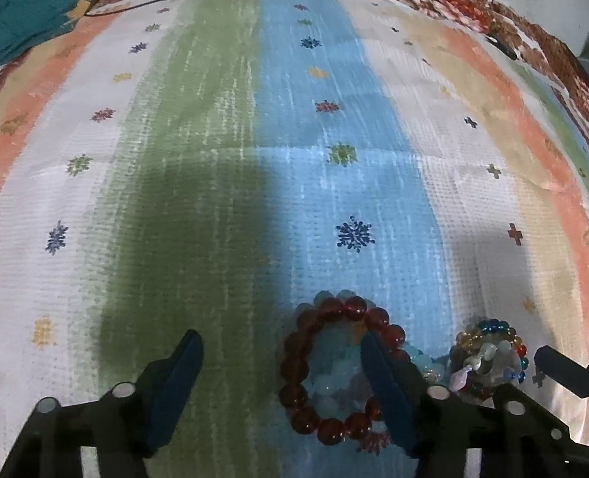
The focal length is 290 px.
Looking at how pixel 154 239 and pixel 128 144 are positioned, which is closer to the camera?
pixel 154 239

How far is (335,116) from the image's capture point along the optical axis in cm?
21.0

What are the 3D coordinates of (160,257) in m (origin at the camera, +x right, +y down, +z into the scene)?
(-0.073, 0.009, 0.145)

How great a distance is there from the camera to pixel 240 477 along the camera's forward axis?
101mm

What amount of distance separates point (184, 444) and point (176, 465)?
1.3cm

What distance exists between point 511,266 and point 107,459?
0.818ft

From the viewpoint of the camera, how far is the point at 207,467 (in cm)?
10.1

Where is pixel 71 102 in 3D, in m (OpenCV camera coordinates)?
(-0.210, -0.138, 0.191)

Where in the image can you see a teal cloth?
[5,30]

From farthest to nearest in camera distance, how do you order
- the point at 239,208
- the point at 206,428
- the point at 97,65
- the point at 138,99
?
the point at 97,65, the point at 138,99, the point at 239,208, the point at 206,428

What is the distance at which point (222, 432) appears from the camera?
111 millimetres

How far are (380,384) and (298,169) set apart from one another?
0.137 m

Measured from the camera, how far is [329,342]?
14.1 centimetres

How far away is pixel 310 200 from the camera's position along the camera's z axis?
175mm

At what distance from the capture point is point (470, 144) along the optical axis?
0.220 meters

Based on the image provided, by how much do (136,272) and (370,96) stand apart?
229mm

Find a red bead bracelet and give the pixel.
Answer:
(326, 367)

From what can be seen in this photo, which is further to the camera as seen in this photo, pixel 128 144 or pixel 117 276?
pixel 128 144

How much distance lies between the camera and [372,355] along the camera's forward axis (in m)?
0.102
